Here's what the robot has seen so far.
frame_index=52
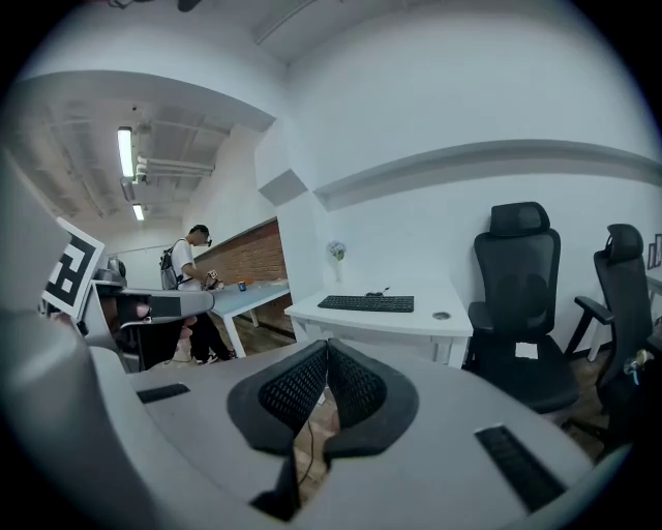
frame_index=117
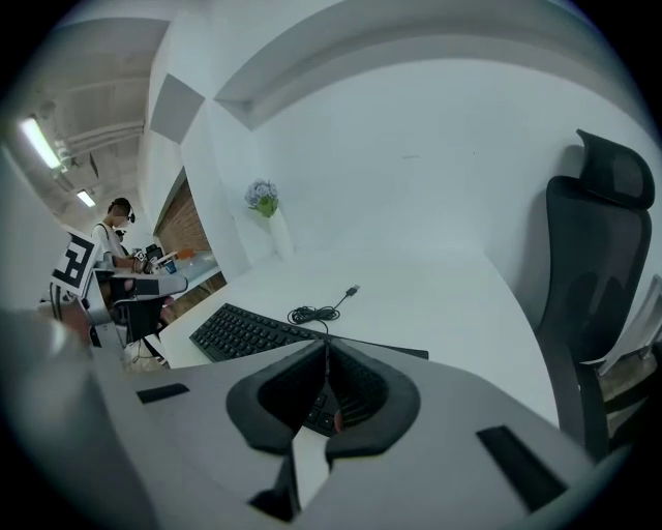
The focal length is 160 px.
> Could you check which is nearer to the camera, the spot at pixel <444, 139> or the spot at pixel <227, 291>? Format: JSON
{"estimate": "spot at pixel <444, 139>"}
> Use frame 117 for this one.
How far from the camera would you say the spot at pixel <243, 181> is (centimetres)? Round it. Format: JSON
{"estimate_cm": 53}
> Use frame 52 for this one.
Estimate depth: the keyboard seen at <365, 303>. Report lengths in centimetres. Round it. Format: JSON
{"estimate_cm": 68}
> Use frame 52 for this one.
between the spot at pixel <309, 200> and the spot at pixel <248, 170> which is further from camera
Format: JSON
{"estimate": "spot at pixel <248, 170>"}
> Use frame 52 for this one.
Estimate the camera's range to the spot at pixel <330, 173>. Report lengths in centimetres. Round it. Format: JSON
{"estimate_cm": 97}
